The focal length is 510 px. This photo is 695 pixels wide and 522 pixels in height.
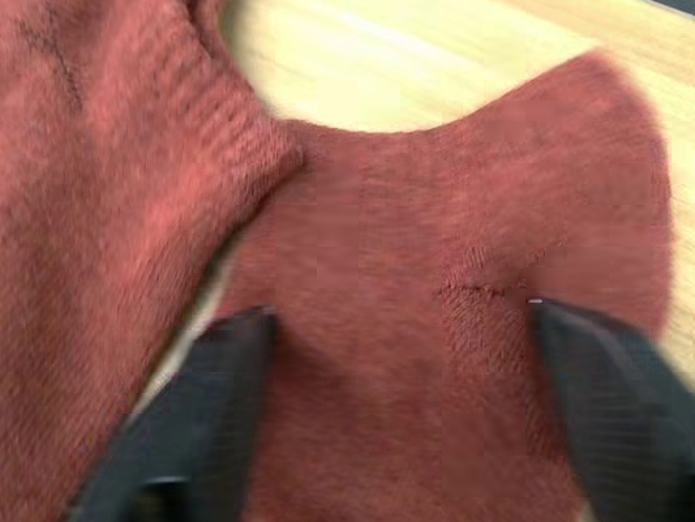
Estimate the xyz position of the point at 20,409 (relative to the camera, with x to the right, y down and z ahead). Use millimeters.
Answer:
(-60, 27, 95)

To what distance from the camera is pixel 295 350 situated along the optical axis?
0.329 ft

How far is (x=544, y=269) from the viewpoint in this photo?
0.10 metres

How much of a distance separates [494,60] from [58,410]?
0.12 meters

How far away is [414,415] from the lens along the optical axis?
0.10 metres

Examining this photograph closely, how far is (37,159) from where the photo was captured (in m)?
0.10

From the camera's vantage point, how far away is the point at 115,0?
0.12 m

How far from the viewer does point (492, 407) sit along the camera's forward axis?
95mm

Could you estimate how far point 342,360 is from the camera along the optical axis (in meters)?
0.10

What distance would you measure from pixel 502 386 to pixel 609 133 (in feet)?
0.20

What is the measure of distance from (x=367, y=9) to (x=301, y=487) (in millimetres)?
112

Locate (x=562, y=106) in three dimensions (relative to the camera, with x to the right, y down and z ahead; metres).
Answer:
(0.049, -0.035, 0.115)

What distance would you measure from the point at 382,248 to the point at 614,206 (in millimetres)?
50

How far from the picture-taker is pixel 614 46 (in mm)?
120

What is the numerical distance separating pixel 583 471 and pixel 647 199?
61mm

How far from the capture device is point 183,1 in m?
0.12

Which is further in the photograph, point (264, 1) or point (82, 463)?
point (264, 1)

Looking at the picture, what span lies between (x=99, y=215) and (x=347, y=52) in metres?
0.07

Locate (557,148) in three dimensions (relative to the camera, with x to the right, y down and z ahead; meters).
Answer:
(0.046, -0.024, 0.110)
